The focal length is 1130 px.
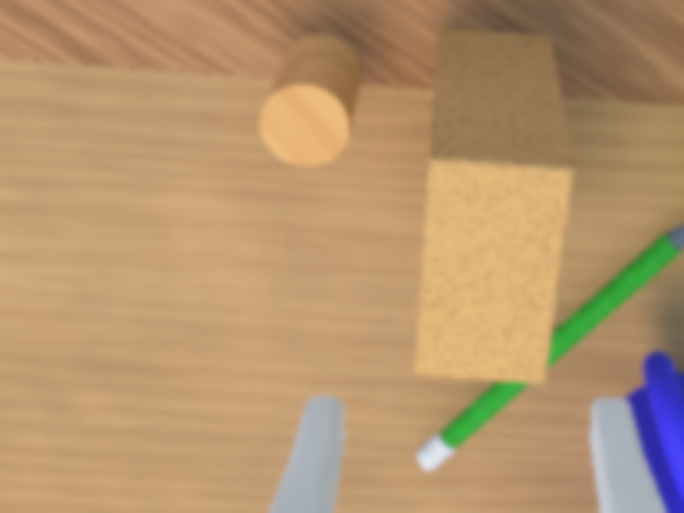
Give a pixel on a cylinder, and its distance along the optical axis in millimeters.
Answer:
(310, 100), 325 millimeters

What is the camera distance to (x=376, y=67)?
0.36 m

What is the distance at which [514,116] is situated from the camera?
0.969 feet

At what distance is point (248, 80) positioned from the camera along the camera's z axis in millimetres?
370

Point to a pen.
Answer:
[563, 340]

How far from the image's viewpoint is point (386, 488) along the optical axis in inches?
17.85

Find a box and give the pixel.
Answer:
(494, 208)

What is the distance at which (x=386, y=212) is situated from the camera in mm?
390
